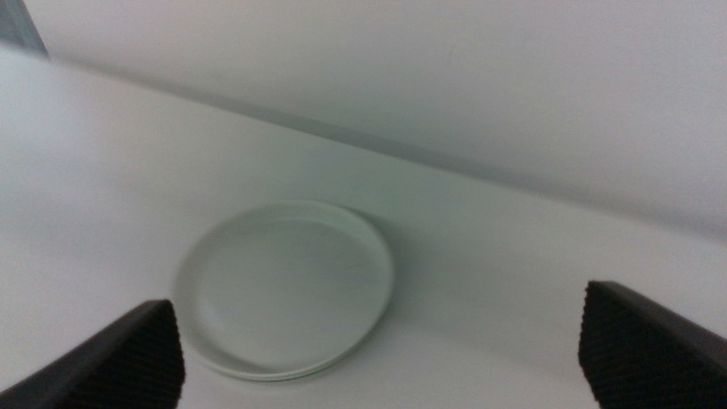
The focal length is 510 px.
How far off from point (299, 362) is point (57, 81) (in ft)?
1.81

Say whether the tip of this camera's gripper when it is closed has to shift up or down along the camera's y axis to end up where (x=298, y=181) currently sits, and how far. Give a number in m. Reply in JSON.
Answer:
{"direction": "up", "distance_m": 0.060}

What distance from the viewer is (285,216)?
0.51m

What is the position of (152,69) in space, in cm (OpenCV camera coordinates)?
(-29.2, -19.7, 74.0)

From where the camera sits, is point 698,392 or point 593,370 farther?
point 593,370

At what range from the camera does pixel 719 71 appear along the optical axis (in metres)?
0.45

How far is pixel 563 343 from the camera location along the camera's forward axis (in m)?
0.41

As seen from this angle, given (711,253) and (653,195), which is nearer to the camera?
(711,253)

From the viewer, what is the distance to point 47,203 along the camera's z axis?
52.8 centimetres

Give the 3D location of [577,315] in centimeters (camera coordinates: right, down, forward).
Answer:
(18.7, 9.1, 43.5)

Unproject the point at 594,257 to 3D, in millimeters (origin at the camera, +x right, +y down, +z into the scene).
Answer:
(223, 47, 482)

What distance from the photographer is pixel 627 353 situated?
0.330 ft

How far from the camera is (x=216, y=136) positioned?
0.61 m

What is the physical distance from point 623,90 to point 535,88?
0.271ft

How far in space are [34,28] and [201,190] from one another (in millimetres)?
467

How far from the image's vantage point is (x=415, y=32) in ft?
1.82

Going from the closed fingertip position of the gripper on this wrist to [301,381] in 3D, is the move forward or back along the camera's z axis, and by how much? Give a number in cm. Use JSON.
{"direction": "forward", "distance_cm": 27.0}

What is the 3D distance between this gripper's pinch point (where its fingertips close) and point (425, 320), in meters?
0.32

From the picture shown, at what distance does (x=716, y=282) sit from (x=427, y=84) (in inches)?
13.48

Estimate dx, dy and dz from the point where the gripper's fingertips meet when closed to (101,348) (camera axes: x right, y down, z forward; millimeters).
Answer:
(-54, -6, -25)

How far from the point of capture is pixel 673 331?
90 mm

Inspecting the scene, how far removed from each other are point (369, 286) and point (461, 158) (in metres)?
0.26

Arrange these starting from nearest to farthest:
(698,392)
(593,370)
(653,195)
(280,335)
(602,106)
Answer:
(698,392) < (593,370) < (280,335) < (602,106) < (653,195)

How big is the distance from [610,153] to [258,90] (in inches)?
17.22

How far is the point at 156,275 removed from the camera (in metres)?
0.46

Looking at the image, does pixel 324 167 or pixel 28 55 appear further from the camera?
pixel 28 55

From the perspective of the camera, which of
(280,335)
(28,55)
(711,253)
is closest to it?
(280,335)
